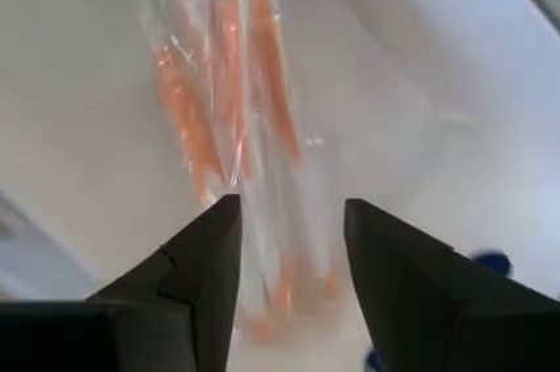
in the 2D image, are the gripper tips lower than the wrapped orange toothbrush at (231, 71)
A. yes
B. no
A. yes

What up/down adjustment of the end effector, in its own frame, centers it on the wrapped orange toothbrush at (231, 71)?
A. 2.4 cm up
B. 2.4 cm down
A. 2.4 cm up

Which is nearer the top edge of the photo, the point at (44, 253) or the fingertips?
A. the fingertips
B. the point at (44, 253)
A. the fingertips

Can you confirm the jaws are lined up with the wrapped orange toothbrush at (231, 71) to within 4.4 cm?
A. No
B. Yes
B. Yes

